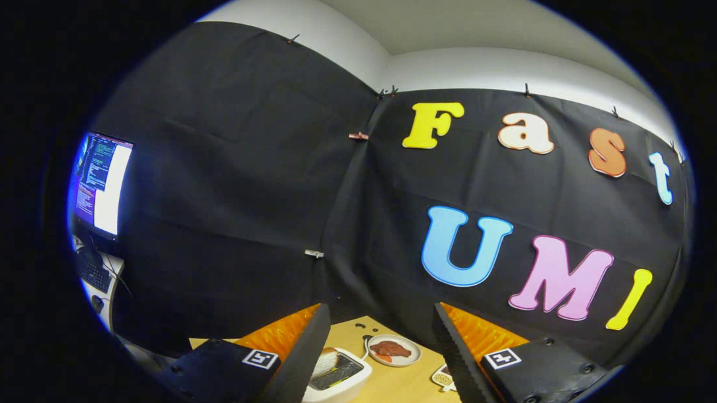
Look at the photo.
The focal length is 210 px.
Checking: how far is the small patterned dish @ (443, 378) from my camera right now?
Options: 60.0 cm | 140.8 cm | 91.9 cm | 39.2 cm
39.2 cm
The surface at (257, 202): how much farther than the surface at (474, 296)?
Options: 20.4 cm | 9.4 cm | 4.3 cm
20.4 cm
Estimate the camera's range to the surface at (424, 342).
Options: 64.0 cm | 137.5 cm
64.0 cm
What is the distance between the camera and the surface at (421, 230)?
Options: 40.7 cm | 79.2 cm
79.2 cm
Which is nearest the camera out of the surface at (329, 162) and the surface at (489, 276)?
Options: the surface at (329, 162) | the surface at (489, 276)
the surface at (489, 276)
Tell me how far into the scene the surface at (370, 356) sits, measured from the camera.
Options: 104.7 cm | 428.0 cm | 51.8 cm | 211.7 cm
51.8 cm
